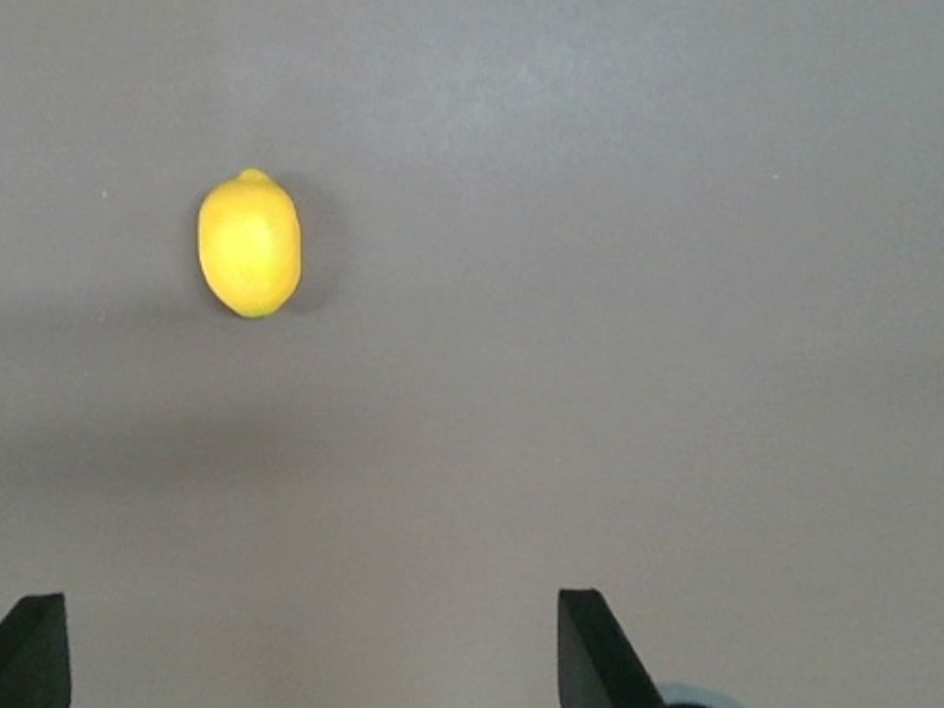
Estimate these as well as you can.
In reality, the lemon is 0.060 m wide.
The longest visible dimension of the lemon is 0.090 m.
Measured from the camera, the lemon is 0.495 m away.
